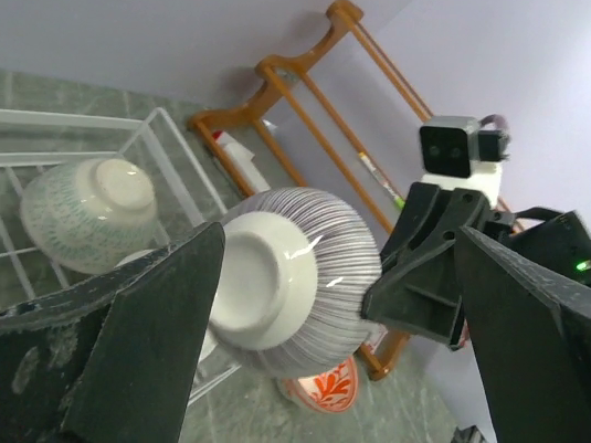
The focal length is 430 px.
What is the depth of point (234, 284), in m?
0.205
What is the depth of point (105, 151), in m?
0.528
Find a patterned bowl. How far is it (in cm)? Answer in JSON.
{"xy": [301, 269], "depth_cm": 20.6}
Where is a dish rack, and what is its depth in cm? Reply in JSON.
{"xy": [152, 144], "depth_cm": 44.1}
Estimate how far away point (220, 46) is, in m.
0.671
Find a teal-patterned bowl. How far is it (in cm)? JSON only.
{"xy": [86, 211], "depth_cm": 34.9}
